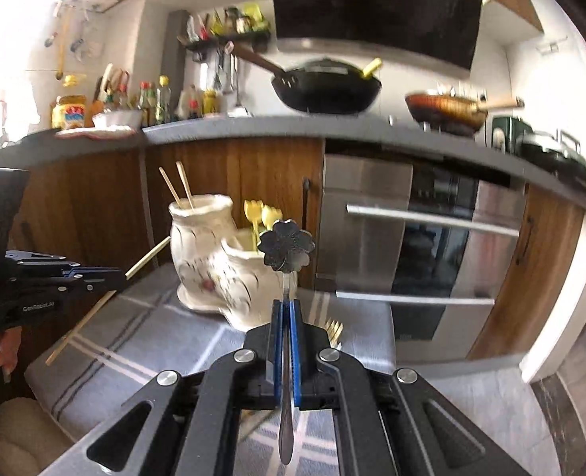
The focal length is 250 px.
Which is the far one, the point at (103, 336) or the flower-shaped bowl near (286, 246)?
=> the point at (103, 336)
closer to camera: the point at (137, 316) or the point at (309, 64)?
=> the point at (137, 316)
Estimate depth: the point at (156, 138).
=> around 50.6 cm
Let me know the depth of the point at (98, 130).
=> around 35.2 cm
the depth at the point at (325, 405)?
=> around 6.3 cm
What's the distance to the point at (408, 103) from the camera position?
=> around 73.5 cm
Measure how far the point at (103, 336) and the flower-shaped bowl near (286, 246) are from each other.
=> around 31.1 cm
